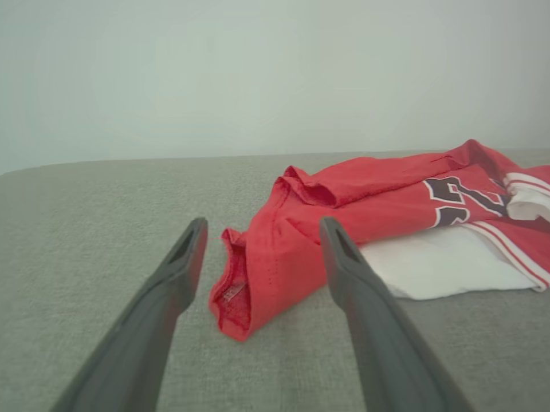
Find the distance between the surface at (245, 380) and the surface at (328, 319). about 6.1 cm
Tell me how far into the scene the surface at (245, 380) sits, measured from the camera. about 14.2 cm
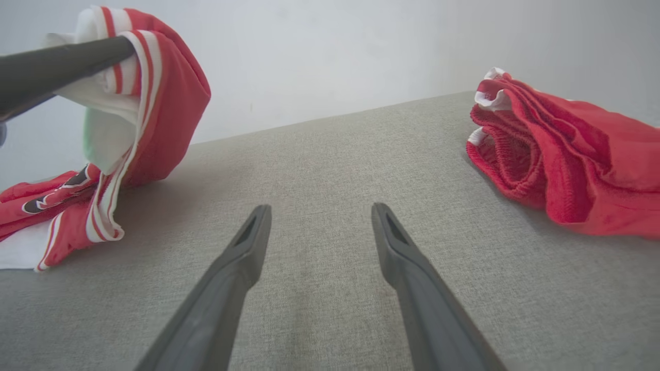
Find the distance between the surface at (179, 212) and the surface at (286, 29). about 41.6 cm
Tell me how far into the scene the surface at (277, 168) sits, measured from the camera. about 28.0 cm
